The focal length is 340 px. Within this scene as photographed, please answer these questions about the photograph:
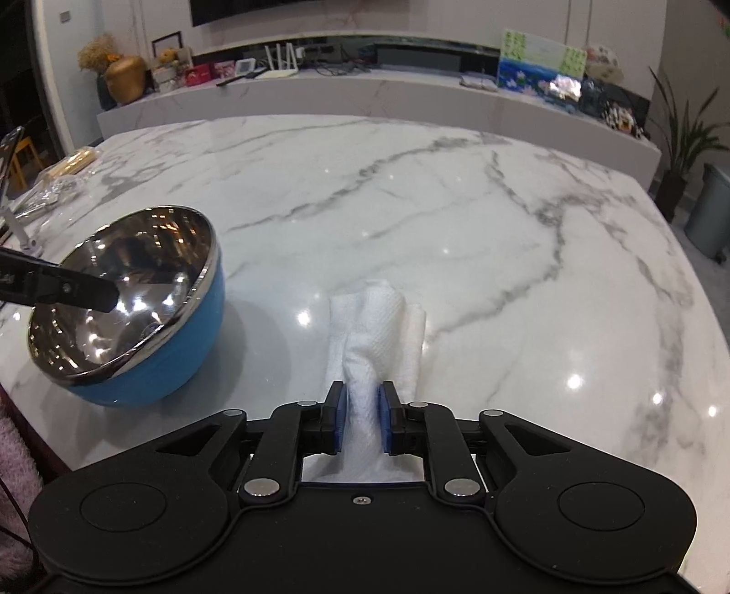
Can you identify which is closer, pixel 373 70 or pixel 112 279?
pixel 112 279

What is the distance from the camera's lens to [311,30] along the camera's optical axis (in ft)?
3.955

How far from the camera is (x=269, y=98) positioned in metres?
1.292

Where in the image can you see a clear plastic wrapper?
(59, 187)

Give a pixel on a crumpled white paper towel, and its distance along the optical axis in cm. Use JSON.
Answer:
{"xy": [378, 320], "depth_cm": 14.1}

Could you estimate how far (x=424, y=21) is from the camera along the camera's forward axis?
1.058 metres

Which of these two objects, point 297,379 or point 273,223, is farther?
point 273,223

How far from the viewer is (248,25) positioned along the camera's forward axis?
122.2 centimetres

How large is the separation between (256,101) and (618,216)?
1.536 metres

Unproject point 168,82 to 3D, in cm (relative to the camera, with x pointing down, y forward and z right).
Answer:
(-133.5, 144.2, -115.4)

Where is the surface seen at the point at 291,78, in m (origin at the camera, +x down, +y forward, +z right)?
(-0.988, 1.205, -0.310)

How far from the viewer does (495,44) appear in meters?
1.041

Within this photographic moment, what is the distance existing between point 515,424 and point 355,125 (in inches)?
18.49

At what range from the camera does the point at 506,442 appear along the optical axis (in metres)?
0.071

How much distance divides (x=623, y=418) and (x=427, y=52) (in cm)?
163.1

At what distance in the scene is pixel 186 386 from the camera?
173 mm

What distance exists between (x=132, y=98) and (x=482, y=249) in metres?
2.427

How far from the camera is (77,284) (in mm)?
138

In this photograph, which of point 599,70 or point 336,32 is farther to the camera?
point 336,32
